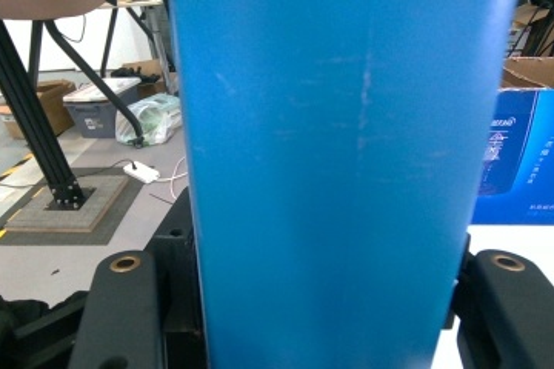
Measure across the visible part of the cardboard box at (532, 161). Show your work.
True size ~ 18.6 cm
Edges: (532, 59), (532, 223)
Size in pixels = 223 - 59 = 164 px
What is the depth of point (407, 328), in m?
0.067
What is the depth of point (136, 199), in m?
1.685
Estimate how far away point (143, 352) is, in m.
0.048
